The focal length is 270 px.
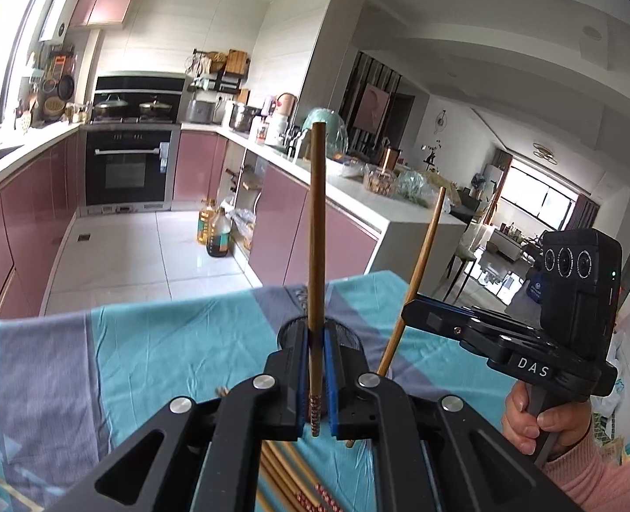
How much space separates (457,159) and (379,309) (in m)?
5.59

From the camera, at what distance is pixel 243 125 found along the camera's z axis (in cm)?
186.2

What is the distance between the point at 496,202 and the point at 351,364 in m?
6.85

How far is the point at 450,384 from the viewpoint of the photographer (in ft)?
1.18

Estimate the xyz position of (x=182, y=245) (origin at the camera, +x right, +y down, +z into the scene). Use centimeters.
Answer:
(-95.0, -8.0, 178.4)

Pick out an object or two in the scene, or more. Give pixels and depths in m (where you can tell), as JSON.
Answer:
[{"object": "oven", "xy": [129, 169], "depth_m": 1.738}, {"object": "brown chopstick", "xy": [315, 239]}, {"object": "cup", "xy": [348, 334]}]

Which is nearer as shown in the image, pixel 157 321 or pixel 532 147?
pixel 157 321

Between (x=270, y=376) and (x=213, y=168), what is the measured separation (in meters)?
2.41

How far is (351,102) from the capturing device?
319.6cm

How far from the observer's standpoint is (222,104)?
2.22 metres

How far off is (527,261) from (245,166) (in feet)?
15.94

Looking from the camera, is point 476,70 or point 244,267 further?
point 476,70

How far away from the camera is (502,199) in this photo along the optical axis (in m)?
5.20

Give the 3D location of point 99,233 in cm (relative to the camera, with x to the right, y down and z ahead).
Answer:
(-162.7, -17.8, 155.4)

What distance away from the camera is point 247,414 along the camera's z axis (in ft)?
0.21

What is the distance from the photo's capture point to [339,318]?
44.4 centimetres

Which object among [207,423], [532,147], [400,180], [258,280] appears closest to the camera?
[207,423]

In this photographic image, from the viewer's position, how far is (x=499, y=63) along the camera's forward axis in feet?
5.11
